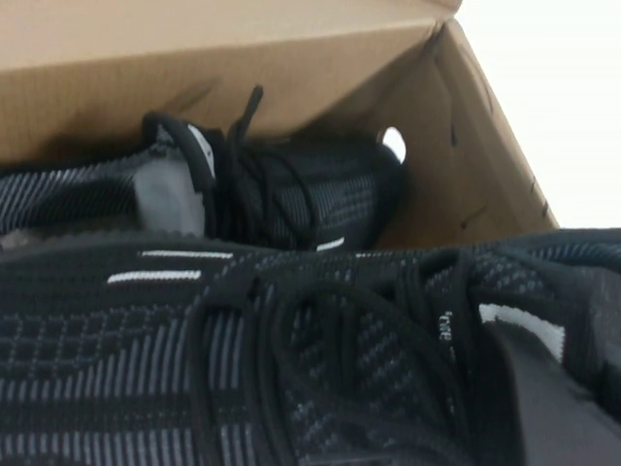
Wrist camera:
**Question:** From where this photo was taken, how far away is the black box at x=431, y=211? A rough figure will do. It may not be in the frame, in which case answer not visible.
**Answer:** not visible

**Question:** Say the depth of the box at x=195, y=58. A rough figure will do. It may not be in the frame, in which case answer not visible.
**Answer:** approx. 262 mm

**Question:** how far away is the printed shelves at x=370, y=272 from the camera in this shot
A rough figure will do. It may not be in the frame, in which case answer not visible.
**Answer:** not visible

